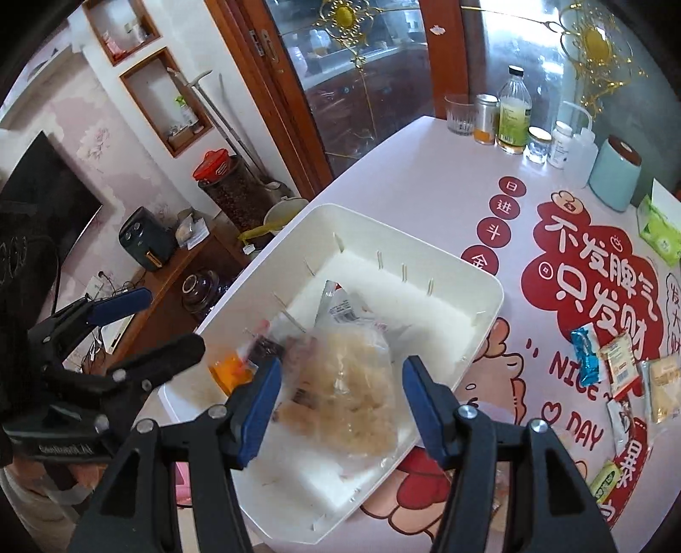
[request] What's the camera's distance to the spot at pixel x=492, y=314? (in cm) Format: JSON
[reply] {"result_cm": 20.5}
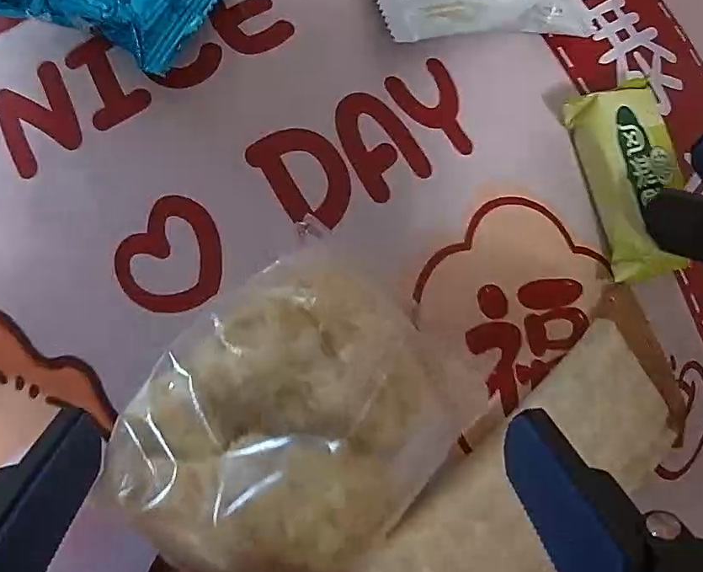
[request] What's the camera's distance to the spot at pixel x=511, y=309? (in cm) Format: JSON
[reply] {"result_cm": 15.1}
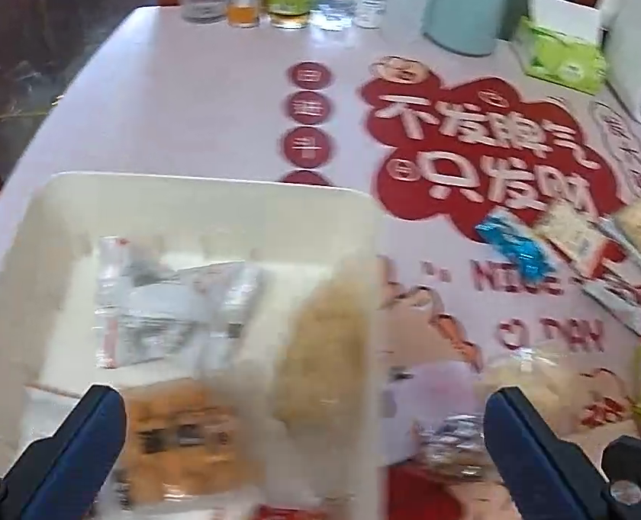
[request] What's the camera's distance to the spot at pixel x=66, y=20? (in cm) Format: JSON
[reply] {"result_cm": 68.9}
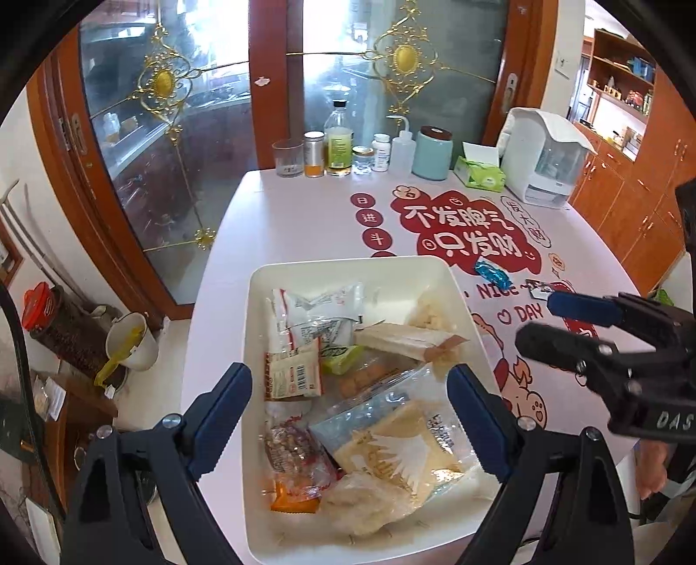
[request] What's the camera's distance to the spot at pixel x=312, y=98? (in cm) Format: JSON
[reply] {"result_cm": 54.8}
